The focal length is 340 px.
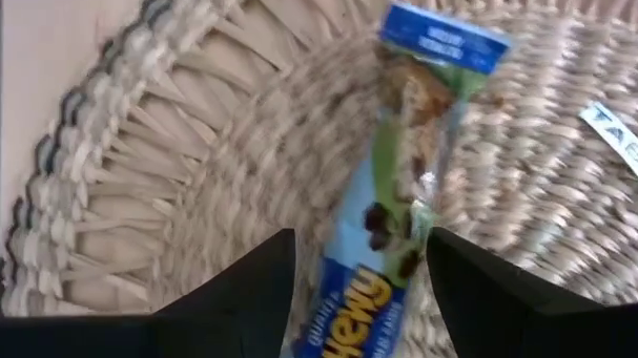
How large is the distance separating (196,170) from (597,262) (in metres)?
0.147

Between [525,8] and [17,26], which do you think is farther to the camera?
[17,26]

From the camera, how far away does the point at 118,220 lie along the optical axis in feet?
0.445

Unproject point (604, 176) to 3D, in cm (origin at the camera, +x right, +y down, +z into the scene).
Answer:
(10.1, -0.1, 11.5)

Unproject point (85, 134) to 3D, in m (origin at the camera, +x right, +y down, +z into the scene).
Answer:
(-0.094, -0.018, 0.140)

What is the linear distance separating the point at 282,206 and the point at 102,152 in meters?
0.077

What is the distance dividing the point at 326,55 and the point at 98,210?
0.109m

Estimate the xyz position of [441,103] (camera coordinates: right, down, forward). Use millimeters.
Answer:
(38, -23, 104)

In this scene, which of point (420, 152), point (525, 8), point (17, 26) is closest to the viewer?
point (420, 152)

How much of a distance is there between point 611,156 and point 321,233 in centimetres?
10.6

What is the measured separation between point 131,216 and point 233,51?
0.252 ft

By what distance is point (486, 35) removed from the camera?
4.33 inches

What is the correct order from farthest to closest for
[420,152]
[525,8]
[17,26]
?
[17,26], [525,8], [420,152]

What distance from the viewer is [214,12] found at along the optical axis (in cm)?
14.2

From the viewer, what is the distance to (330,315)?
0.323 ft

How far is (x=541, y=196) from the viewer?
0.383ft

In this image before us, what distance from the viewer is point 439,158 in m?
0.103

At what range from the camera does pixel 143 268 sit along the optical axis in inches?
5.16

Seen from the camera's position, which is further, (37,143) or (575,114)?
(37,143)

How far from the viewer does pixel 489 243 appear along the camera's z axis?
117mm

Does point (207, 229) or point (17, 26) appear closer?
point (207, 229)

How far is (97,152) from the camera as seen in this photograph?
0.457 ft
